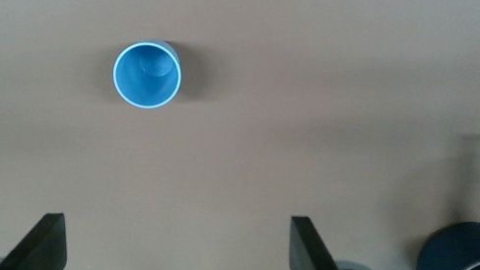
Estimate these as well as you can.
Are the gripper fingertips closer than 600mm to the blue cup at pixel (148, 74)? Return a boolean. -> True
